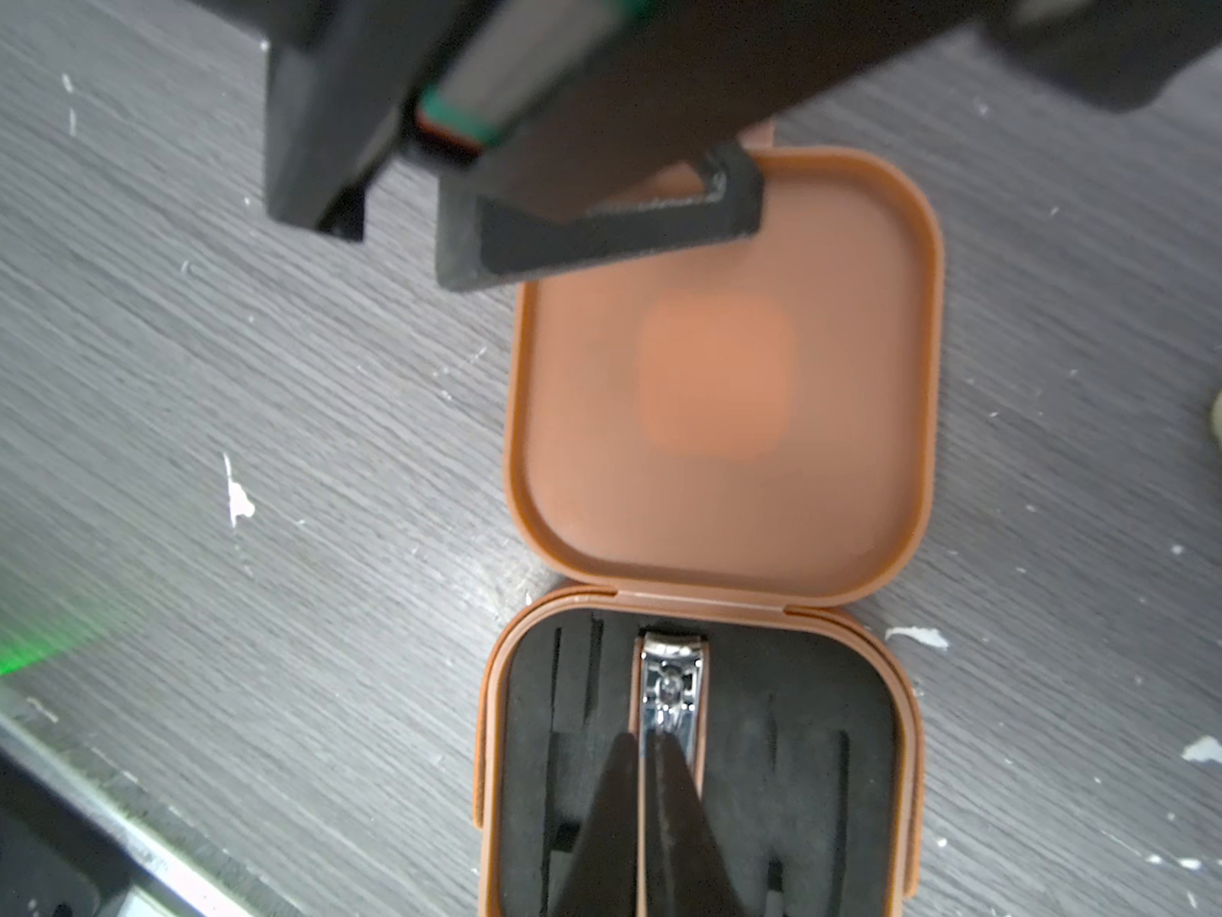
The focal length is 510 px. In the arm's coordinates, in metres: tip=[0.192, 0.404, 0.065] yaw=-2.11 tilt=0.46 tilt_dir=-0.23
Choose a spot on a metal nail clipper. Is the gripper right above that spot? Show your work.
Metal nail clipper: pixel (670, 675)
Spot straight below the gripper: (687, 670)
Error right in the image ≈ -0.004 m
Error up in the image ≈ -0.001 m
Image right, in the arm's axes = (cos(yaw), sin(yaw)) = (cos(-2.11), sin(-2.11)) = (-0.513, -0.858)
Image up, in the arm's axes = (-sin(yaw), cos(yaw)) = (0.858, -0.513)
Move = error right × image right + error up × image up = -0.004 × (-0.513, -0.858) + (-0.001) × (0.858, -0.513) = (0.001, 0.004) m
New position = tip + move = (0.192, 0.404) + (0.001, 0.004) = (0.193, 0.408) m
Distance to move = √(0.001² + 0.004²) = 0.004 m
Lined up (within 0.02 m)? 0.004 < 0.02, so yes
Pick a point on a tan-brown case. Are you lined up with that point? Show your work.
Tan-brown case: pixel (725, 492)
Spot straight below the gripper: (687, 670)
Error right in the image ≈ 0.009 m
Error up in the image ≈ 0.043 m
Image right, in the arm's axes = (cos(yaw), sin(yaw)) = (cos(-2.11), sin(-2.11)) = (-0.513, -0.858)
Image up, in the arm's axes = (-sin(yaw), cos(yaw)) = (0.858, -0.513)
Move = error right × image right + error up × image up = 0.009 × (-0.513, -0.858) + 0.043 × (0.858, -0.513) = (0.032, -0.030) m
New position = tip + move = (0.192, 0.404) + (0.032, -0.030) = (0.224, 0.374) m
Distance to move = √(0.032² + (-0.030)²) = 0.044 m
Lined up (within 0.02 m)? 0.044 ≥ 0.02, so no
